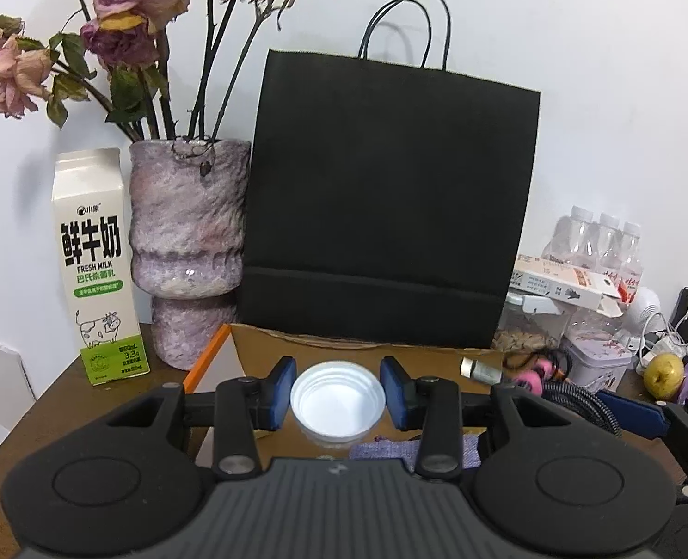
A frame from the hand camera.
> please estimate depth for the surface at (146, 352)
~344 mm
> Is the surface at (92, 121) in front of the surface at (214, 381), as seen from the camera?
nope
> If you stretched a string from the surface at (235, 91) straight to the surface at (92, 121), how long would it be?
~217 mm
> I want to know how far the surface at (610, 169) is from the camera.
~379 mm
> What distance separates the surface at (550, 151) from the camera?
~374 mm
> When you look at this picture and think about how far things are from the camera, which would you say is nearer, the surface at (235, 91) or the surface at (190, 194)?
the surface at (190, 194)
